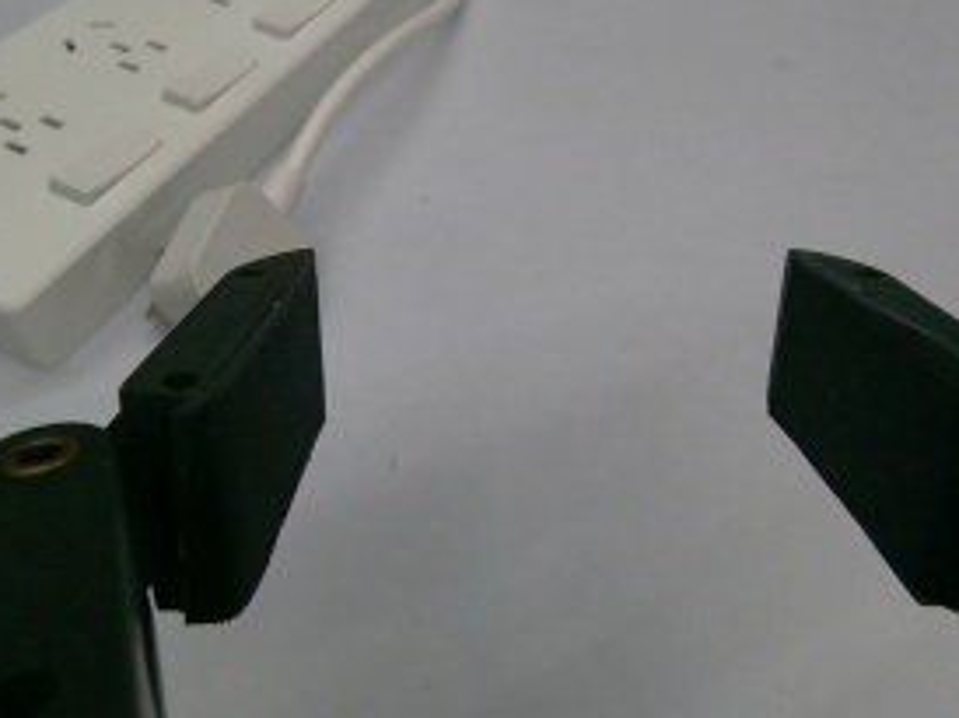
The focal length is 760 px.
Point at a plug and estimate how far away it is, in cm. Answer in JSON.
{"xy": [236, 229], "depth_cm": 18.3}
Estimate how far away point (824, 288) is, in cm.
9.5
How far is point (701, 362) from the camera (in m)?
0.20
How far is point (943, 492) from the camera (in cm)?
7.8
